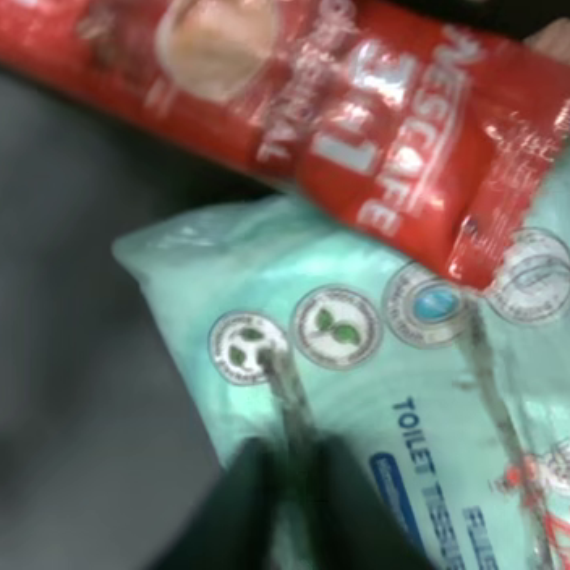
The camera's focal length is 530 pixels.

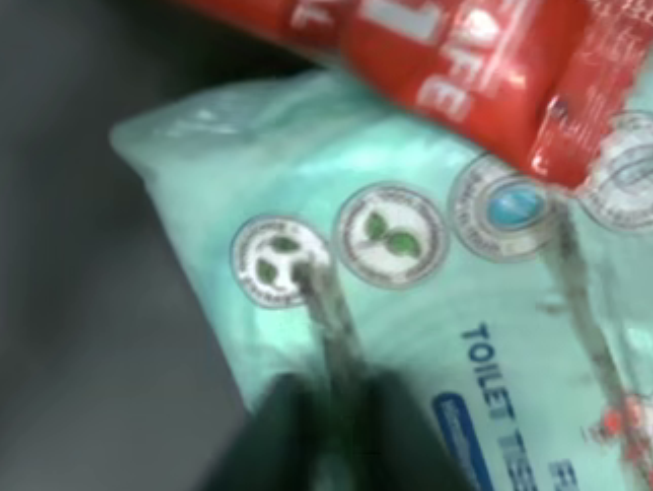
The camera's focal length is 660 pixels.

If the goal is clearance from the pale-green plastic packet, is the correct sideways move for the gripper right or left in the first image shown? left
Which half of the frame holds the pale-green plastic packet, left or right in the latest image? right
